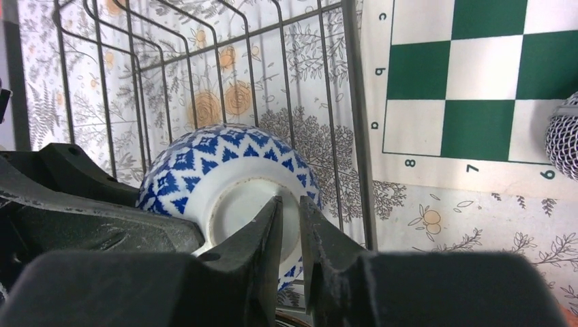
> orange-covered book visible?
No
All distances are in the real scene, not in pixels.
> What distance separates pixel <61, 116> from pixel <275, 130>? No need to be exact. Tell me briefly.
Straight line: 33 cm.
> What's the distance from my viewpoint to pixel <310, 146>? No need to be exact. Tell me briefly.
23 cm or so.
